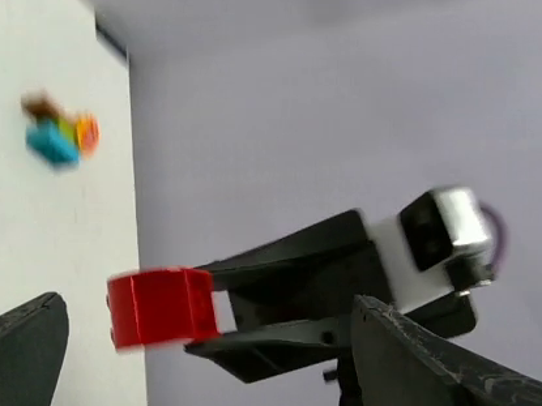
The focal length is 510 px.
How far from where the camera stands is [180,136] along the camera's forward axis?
0.921m

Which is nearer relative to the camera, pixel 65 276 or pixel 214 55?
pixel 65 276

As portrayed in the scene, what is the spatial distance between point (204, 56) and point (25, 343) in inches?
34.63

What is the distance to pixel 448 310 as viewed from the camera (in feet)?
1.228

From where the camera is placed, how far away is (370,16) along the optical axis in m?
0.887

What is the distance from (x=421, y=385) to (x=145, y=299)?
0.497 feet

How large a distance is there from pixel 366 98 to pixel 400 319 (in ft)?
2.574

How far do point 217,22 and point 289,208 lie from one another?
0.326 meters

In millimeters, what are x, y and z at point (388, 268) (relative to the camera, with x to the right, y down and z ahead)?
(70, 40, 313)

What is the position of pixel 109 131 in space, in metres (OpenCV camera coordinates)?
(-0.250, -0.110, 0.783)

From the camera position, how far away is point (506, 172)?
0.807 metres

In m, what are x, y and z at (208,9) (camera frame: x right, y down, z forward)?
(-0.100, -0.302, 0.826)

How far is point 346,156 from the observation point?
0.861 meters

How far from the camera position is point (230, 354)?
28.1cm

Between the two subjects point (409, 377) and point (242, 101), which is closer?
point (409, 377)

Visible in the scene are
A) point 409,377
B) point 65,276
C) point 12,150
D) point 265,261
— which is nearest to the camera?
point 409,377

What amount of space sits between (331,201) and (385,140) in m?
0.130

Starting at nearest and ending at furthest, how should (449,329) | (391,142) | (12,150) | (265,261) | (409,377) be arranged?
1. (409,377)
2. (265,261)
3. (449,329)
4. (12,150)
5. (391,142)

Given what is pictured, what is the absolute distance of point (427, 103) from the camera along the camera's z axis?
85.0cm

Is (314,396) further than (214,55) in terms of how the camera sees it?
No

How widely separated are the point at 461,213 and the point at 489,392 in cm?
22.9

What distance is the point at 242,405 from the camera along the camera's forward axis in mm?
820

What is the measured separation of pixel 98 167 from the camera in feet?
2.402
